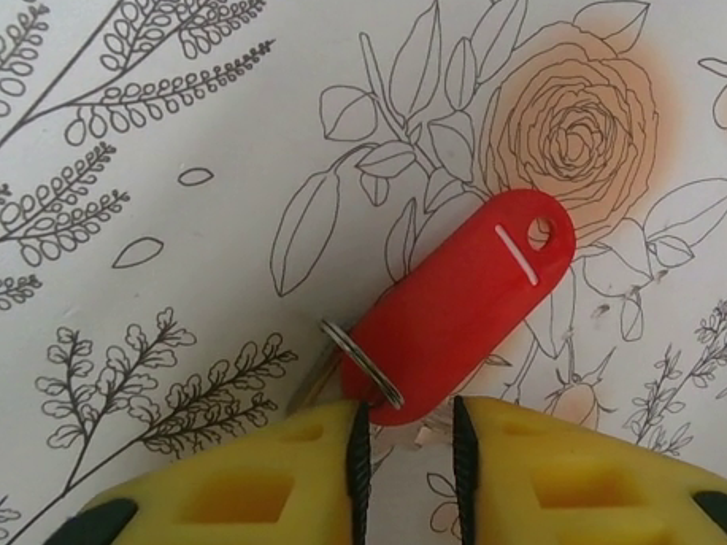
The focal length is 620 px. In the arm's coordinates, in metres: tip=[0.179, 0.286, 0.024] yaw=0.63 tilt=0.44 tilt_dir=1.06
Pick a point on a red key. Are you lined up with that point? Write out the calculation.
Red key: pixel (472, 296)
Going straight down, the gripper lands at: (397, 407)
Error right in the picture ≈ 0.014 m
Error up in the picture ≈ 0.016 m
Picture right, in the arm's axes = (cos(yaw), sin(yaw)) = (cos(0.63), sin(0.63)) = (0.808, 0.589)
Picture up, in the arm's axes = (-sin(yaw), cos(yaw)) = (-0.589, 0.808)
Move = error right × picture right + error up × picture up = 0.014 × (0.808, 0.589) + 0.016 × (-0.589, 0.808) = (0.002, 0.021) m
Goal = tip + move = (0.179, 0.286) + (0.002, 0.021) = (0.181, 0.307) m
Length of the move = √(0.002² + 0.021²) = 0.021 m
Lined up (within 0.02 m)? 0.021 ≥ 0.02, so no
